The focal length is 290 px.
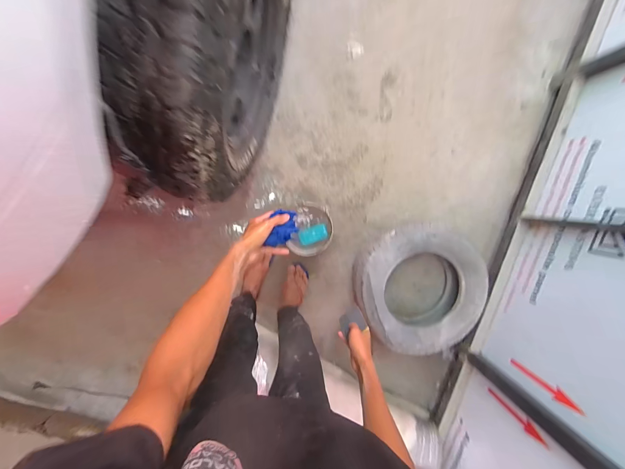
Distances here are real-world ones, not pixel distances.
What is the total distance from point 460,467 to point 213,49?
68.95 inches

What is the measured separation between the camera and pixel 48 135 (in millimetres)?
289

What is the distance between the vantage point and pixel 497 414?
117.8 centimetres

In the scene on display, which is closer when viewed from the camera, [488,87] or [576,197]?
[576,197]

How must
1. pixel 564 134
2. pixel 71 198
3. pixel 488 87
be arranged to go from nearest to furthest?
1. pixel 71 198
2. pixel 564 134
3. pixel 488 87

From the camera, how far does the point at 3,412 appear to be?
4.319 feet

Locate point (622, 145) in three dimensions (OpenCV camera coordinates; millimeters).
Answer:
(1010, -291, 951)

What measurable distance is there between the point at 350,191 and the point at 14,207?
1148mm

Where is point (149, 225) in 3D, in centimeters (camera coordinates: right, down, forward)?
(-74.8, -4.0, 133.8)

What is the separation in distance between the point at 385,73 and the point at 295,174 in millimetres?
585

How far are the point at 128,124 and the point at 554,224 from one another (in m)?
1.430

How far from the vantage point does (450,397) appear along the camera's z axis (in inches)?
53.36

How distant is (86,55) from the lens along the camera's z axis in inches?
11.25

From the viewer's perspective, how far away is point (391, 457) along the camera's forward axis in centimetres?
31.4

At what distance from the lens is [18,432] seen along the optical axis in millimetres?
1225

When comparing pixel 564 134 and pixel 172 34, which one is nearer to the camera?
pixel 172 34

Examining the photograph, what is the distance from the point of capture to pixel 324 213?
3.764ft

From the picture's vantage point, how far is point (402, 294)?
1428mm

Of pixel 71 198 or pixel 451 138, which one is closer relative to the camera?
pixel 71 198

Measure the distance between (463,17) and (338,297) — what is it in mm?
1329

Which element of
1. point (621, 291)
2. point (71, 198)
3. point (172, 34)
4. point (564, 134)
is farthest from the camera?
point (564, 134)

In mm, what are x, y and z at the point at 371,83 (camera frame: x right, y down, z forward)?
(255, -655, 1266)

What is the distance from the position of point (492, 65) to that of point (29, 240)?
5.490 ft
